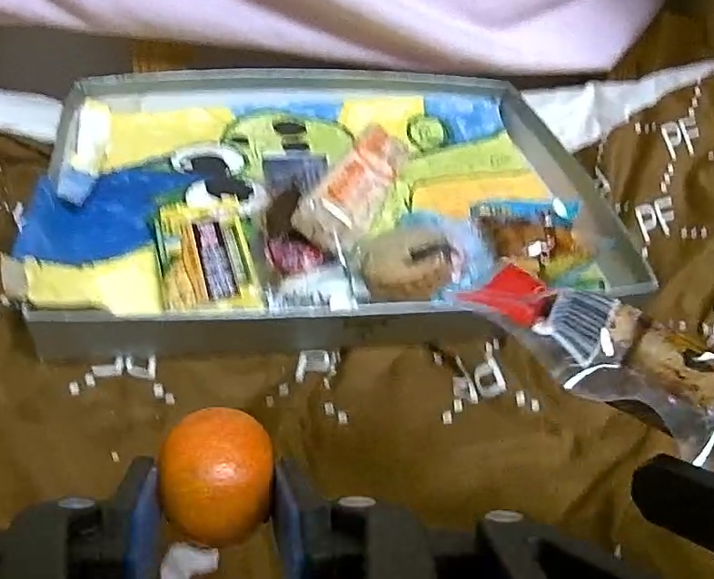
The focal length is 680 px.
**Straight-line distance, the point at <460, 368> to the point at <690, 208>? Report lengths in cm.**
Around 24.5 centimetres

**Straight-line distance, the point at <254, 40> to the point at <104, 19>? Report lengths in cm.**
Around 11.7 centimetres

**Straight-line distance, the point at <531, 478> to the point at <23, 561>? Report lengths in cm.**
Around 27.4 centimetres

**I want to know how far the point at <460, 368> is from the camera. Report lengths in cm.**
Around 35.7 centimetres

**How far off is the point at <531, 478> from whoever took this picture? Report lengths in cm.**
Around 30.8 centimetres

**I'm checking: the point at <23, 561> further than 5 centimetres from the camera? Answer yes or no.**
Yes

